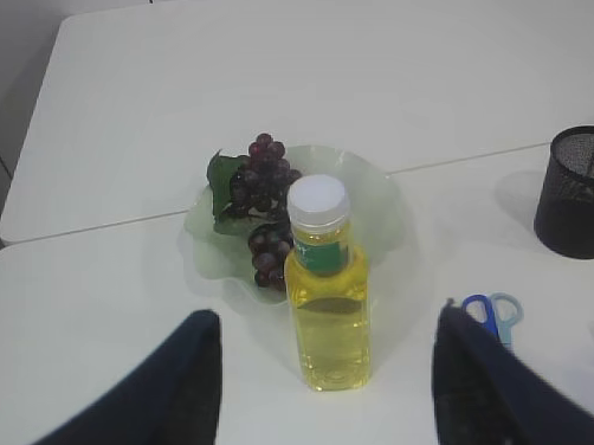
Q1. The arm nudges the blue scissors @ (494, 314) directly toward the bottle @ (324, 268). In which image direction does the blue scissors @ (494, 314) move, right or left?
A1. Left

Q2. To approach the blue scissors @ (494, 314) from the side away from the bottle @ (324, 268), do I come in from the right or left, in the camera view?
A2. Right

